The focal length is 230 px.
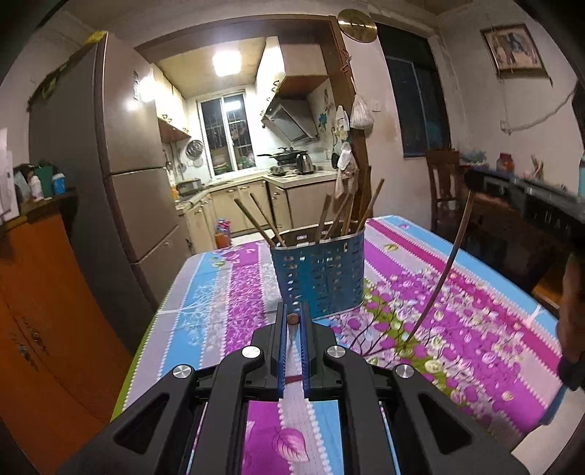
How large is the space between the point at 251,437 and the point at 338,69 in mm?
1935

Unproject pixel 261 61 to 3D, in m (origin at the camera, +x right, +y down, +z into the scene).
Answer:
(-0.364, -2.234, 1.969)

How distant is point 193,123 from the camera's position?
2866mm

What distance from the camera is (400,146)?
1.486 m

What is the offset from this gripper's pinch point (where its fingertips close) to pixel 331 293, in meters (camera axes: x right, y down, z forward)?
(0.065, 0.038, 0.226)

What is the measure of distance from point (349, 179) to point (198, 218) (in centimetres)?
137.1

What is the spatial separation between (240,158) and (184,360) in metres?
3.531

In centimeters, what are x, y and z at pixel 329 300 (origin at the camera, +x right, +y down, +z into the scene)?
(6.3, 8.5, 36.3)

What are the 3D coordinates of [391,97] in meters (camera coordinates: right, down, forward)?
(0.772, -1.176, 1.325)

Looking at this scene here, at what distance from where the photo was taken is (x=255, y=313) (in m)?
0.413

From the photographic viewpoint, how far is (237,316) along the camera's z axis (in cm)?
41.1

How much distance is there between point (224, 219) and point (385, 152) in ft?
7.625

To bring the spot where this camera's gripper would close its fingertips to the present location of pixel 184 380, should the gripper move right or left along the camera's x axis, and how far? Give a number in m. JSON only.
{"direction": "left", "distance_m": 0.036}

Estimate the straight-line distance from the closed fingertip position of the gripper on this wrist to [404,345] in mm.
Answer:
247

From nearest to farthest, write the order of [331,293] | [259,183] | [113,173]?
[331,293]
[113,173]
[259,183]

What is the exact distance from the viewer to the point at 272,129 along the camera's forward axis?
3.171m

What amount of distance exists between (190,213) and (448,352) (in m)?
1.883

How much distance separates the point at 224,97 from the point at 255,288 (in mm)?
3626

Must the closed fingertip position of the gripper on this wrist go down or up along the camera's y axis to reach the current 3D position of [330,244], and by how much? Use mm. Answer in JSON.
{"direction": "up", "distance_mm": 42}

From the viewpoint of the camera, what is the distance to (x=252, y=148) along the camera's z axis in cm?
335.6

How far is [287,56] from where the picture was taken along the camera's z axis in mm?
1298

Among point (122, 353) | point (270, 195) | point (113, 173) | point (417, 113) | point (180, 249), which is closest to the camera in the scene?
point (113, 173)

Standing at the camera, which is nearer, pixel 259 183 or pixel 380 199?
pixel 380 199

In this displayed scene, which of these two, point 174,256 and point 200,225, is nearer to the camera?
point 174,256

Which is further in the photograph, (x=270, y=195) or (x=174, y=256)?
(x=270, y=195)

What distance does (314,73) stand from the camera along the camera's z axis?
1396 millimetres

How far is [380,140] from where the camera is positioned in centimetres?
142.9
